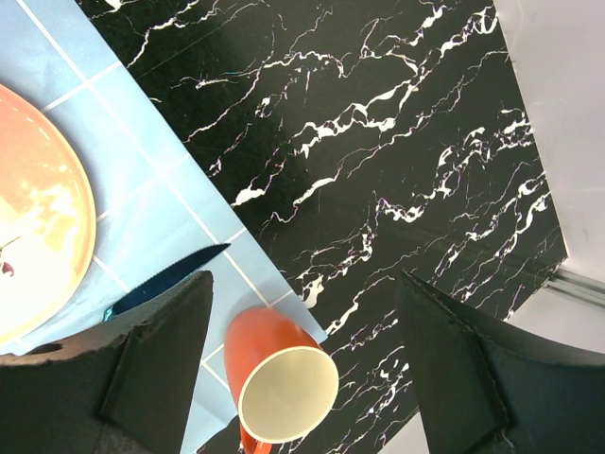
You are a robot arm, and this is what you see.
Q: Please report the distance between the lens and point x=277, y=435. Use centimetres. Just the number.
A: 28.8
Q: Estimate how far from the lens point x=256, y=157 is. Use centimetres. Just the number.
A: 33.5
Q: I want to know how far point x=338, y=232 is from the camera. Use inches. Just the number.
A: 15.3
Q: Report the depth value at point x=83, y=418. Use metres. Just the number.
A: 0.064
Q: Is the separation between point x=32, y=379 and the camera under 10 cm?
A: Yes
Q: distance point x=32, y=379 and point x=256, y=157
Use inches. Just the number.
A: 11.6
